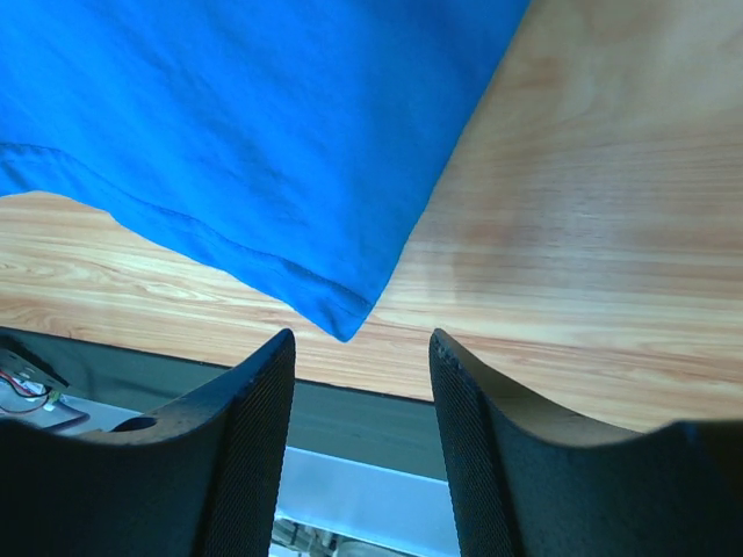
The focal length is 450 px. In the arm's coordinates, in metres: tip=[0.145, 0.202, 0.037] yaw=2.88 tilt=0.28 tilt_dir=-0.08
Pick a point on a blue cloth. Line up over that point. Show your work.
Blue cloth: pixel (272, 139)
Going straight down, the gripper lands at: (378, 291)
Gap right in the picture ~ -0.030 m
Gap up in the picture ~ 0.058 m
Picture right, in the arm's axes = (cos(yaw), sin(yaw)) = (cos(2.88), sin(2.88)) = (-0.966, 0.259)
Picture up, in the arm's axes = (-sin(yaw), cos(yaw)) = (-0.259, -0.966)
Move = gap right * picture right + gap up * picture up = -0.030 * (-0.966, 0.259) + 0.058 * (-0.259, -0.966) = (0.014, -0.064) m
Target = tip + move = (0.145, 0.202) + (0.014, -0.064) = (0.159, 0.138) m
Distance to move = sqrt(0.014**2 + (-0.064)**2) = 0.066 m
Lined up already (within 0.02 m)? 0.066 >= 0.02, so no
